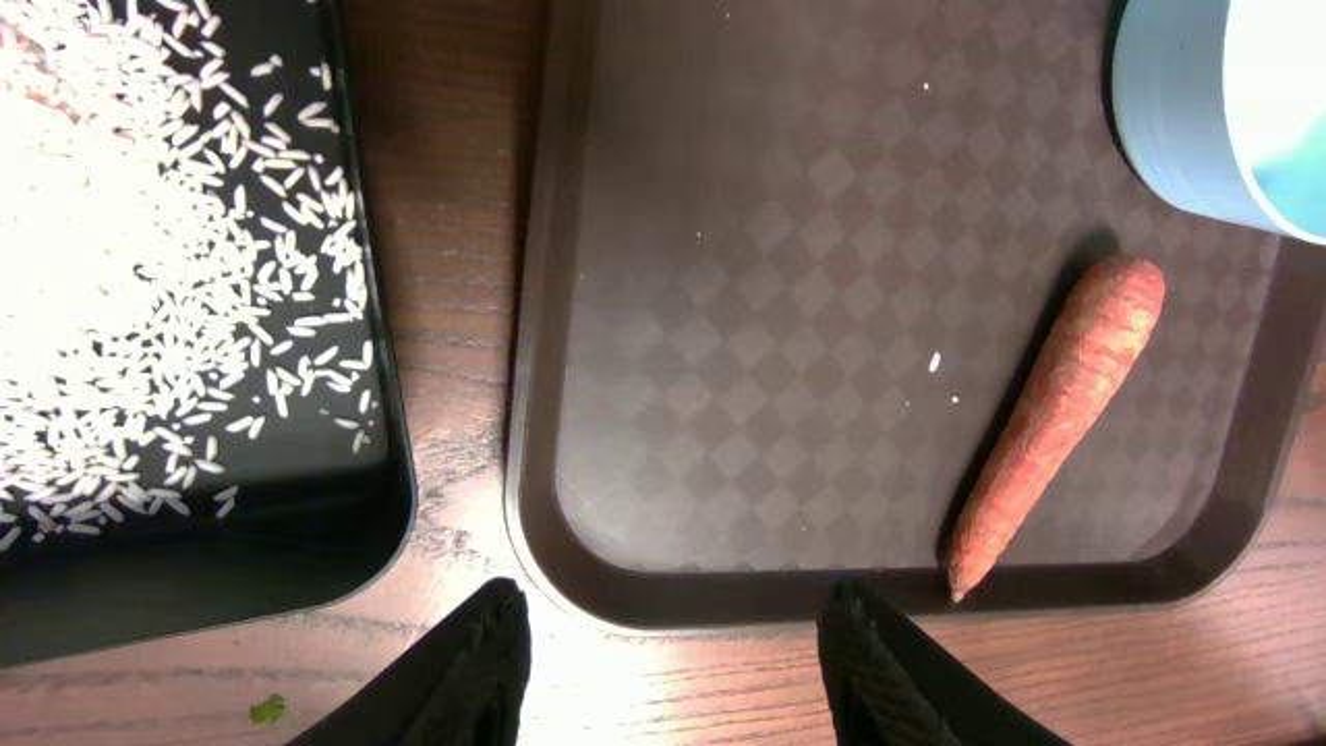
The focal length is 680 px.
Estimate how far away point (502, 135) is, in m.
0.18
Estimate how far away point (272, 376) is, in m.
0.17
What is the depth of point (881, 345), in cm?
21.9
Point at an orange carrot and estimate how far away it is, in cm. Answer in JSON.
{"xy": [1115, 299], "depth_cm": 21.1}
